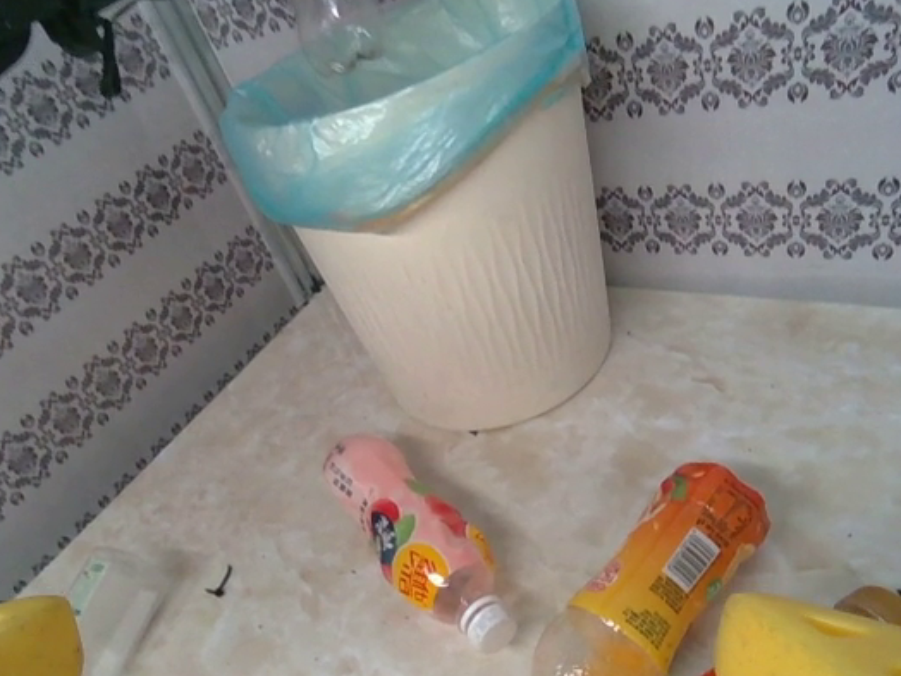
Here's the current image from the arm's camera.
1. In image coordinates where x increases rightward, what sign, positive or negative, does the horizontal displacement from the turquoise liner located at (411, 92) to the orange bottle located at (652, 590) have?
positive
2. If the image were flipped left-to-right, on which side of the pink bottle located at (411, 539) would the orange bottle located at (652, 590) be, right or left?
left
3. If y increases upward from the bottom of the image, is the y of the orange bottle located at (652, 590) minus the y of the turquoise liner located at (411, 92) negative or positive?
negative
